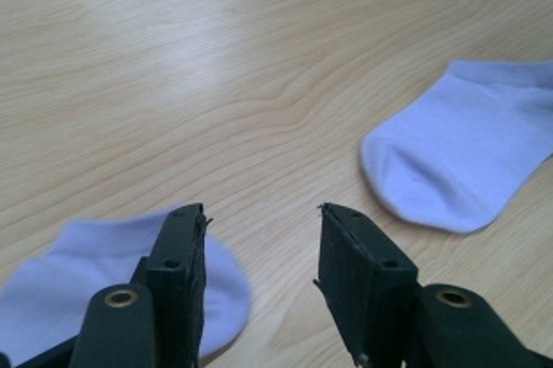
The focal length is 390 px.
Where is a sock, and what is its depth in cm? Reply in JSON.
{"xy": [450, 155], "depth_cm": 23.0}
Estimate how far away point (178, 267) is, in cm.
7.5
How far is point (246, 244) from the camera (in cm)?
19.4
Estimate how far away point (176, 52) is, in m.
0.271
